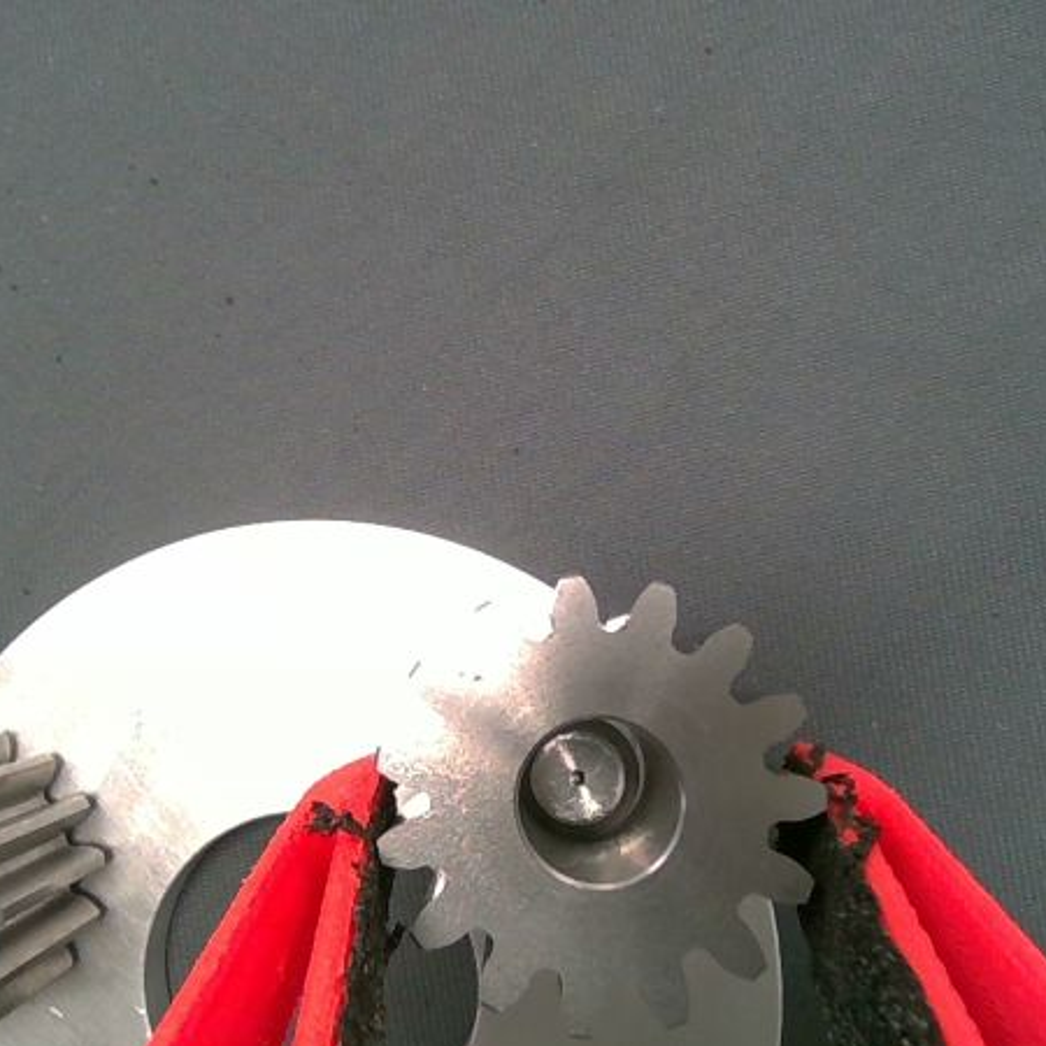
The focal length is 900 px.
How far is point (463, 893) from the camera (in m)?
0.078
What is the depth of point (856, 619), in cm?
13.9
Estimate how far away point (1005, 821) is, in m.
0.137
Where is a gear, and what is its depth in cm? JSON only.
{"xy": [596, 803], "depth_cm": 8.7}
